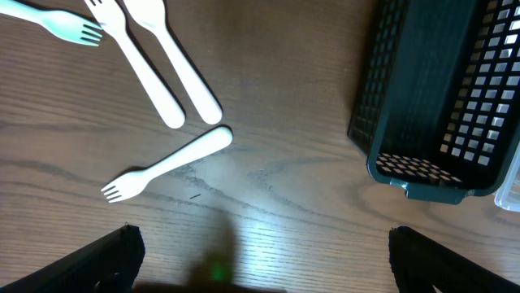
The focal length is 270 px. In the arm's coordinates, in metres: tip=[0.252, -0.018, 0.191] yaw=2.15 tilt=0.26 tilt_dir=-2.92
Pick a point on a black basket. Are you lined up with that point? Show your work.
Black basket: at (438, 97)
Where the gripper would land: (243, 139)
Gap right in the picture ≈ 0.218 m
Gap up in the picture ≈ 0.048 m
Picture right, in the arm's axes = (cos(yaw), sin(yaw)) = (cos(2.15), sin(2.15)) = (-0.547, 0.837)
Picture up, in the arm's axes = (-sin(yaw), cos(yaw)) = (-0.837, -0.547)
Move = gap right × picture right + gap up × picture up = 0.218 × (-0.547, 0.837) + 0.048 × (-0.837, -0.547) = (-0.159, 0.156) m
Target = tip + move = (0.252, -0.018) + (-0.159, 0.156) = (0.093, 0.138) m
Distance to move = √((-0.159)² + 0.156²) = 0.223 m
Lined up (within 0.02 m)? 0.223 ≥ 0.02, so no
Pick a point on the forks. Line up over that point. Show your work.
Forks: at (166, 163)
Where the gripper would land: (243, 139)
Gap right in the picture ≈ -0.085 m
Gap up in the picture ≈ -0.027 m
Picture right, in the arm's axes = (cos(yaw), sin(yaw)) = (cos(2.15), sin(2.15)) = (-0.547, 0.837)
Picture up, in the arm's axes = (-sin(yaw), cos(yaw)) = (-0.837, -0.547)
Move = gap right × picture right + gap up × picture up = -0.085 × (-0.547, 0.837) + (-0.027) × (-0.837, -0.547) = (0.069, -0.056) m
Target = tip + move = (0.252, -0.018) + (0.069, -0.056) = (0.321, -0.074) m
Distance to move = √(0.069² + (-0.056)²) = 0.089 m
Lined up already (within 0.02 m)? 0.089 ≥ 0.02, so no
